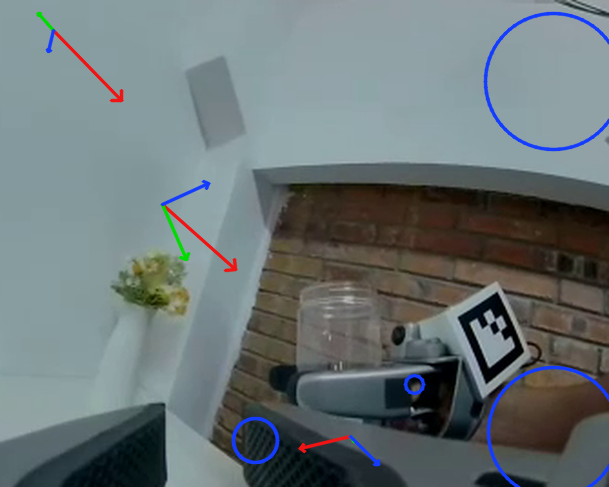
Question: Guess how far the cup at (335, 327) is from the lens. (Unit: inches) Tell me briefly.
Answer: About 8.6 in.

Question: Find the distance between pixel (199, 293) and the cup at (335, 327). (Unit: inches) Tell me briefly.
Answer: About 18.6 in apart.

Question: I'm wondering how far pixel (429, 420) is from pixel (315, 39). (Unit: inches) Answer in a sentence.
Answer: I get 40.5 in.

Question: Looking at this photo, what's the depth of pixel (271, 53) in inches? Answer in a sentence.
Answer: I'd estimate 31.2 in.

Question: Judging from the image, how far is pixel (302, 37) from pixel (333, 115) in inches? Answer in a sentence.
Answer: I get 16.4 in.

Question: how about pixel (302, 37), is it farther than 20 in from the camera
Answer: yes

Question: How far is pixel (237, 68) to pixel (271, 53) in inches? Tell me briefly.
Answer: Around 8.0 in.

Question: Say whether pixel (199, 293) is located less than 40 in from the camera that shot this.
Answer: yes

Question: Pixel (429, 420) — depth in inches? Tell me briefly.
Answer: Estimated at 7.0 in.

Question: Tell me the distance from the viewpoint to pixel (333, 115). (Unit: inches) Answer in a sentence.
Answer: It's about 27.7 in away.

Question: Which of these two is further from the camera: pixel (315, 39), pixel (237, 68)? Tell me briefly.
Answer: Farther: pixel (315, 39)

